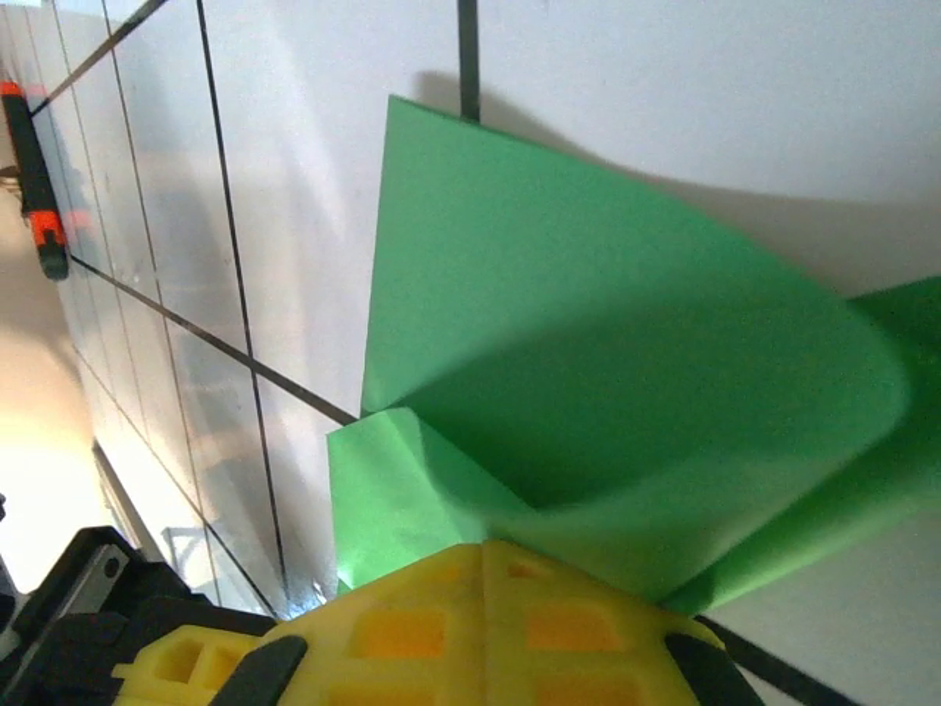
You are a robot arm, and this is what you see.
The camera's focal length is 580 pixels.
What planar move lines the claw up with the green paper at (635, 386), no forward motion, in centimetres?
1.7 to the right, then 4.0 up
